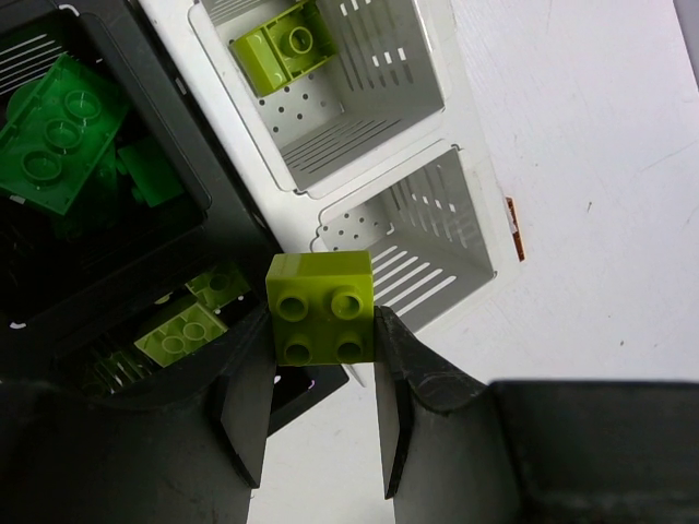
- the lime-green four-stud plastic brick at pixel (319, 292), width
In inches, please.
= 1.3
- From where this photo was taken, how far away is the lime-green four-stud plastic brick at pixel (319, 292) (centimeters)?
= 13.3
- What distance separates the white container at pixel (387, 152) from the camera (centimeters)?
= 17.8
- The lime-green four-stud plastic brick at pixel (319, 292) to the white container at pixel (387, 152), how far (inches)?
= 3.0
